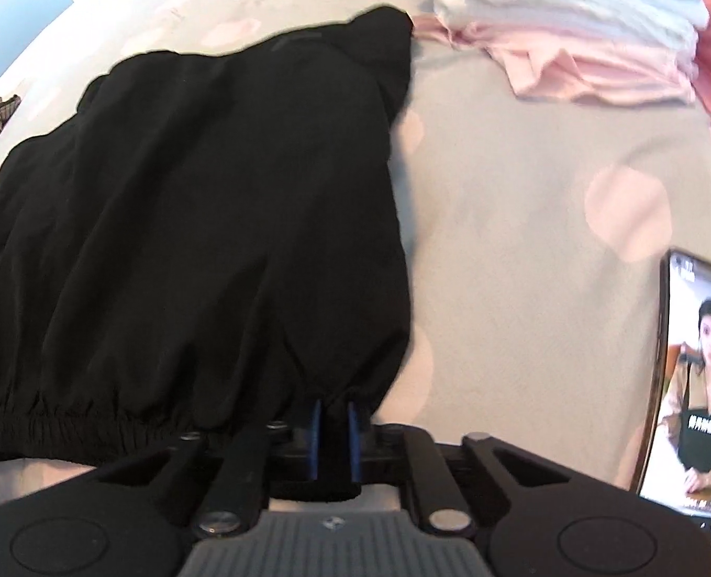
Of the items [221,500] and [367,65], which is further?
[367,65]

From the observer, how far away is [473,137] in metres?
0.227

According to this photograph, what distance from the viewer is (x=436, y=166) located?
221 mm

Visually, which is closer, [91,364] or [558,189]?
[91,364]

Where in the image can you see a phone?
[698,397]

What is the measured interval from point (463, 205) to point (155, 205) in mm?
164

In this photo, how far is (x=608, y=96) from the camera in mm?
218

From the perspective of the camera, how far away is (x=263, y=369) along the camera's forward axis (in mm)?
143

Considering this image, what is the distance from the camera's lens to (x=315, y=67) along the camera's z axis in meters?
0.208

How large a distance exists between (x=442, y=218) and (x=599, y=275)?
9.0 centimetres

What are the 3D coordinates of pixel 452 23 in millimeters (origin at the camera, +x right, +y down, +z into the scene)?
(80, -215, 256)

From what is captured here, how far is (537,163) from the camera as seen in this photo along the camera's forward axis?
0.695ft

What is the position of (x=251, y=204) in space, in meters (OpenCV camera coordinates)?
(-0.047, -0.038, 0.170)

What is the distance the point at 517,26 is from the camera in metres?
0.230

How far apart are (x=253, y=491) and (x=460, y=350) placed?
128 mm

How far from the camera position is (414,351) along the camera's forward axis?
0.174 meters

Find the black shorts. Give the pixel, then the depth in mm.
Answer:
(185, 255), 169 mm

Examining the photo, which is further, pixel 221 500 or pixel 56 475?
pixel 56 475

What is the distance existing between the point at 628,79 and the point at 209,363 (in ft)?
1.096
